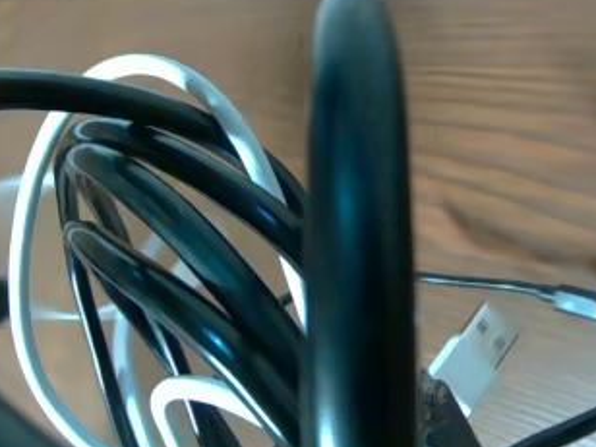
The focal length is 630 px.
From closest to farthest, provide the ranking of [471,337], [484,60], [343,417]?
1. [343,417]
2. [471,337]
3. [484,60]

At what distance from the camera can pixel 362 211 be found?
0.06 metres

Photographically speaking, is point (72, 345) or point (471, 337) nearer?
point (471, 337)

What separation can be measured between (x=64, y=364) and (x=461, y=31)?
48.1 centimetres

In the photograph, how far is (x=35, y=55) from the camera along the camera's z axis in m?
0.78

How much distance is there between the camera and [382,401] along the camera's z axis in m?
0.06

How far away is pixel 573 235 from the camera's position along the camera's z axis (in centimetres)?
25.5

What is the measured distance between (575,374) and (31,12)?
0.79 m

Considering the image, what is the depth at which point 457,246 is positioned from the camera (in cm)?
29.9

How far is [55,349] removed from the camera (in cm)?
63.1

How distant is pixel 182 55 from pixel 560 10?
326mm

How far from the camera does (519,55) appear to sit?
0.935 ft

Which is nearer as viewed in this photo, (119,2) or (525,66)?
(525,66)

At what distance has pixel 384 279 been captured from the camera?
0.06m

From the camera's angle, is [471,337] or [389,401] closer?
[389,401]

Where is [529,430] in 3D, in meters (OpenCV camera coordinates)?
(0.099, 0.089, 0.260)

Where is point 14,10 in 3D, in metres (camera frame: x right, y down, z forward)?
(-0.370, -0.281, 0.863)

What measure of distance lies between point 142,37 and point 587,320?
18.40 inches

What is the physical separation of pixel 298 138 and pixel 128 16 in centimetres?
29.5

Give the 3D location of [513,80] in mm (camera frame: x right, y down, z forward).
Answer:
(101, -67, 286)

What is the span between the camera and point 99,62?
640 mm

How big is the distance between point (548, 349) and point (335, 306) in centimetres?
22.8

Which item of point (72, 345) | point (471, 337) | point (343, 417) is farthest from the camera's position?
point (72, 345)
